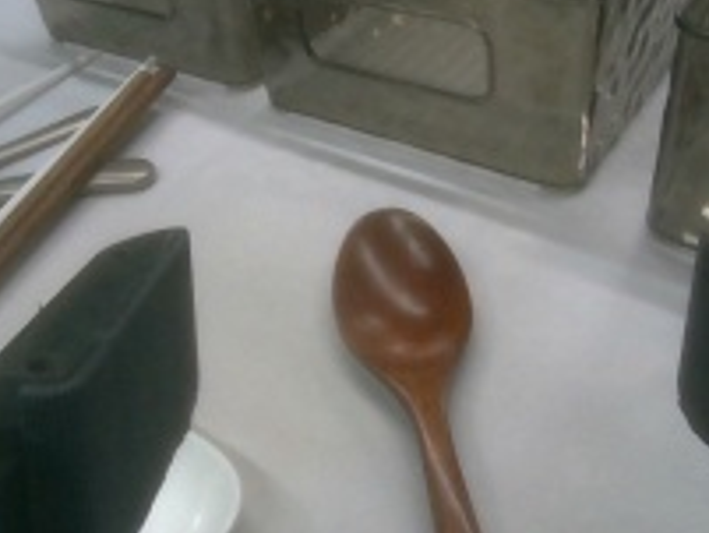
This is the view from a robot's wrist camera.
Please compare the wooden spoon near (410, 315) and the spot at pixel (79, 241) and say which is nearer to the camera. the wooden spoon near (410, 315)
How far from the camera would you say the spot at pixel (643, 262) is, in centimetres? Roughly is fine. approx. 25 centimetres
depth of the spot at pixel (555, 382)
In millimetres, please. approx. 220 millimetres
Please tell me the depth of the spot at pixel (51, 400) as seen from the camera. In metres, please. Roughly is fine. approx. 0.07 metres
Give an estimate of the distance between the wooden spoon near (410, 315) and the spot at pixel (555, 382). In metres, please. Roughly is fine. approx. 0.05 metres
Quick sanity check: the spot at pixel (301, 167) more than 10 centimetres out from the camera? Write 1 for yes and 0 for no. 1
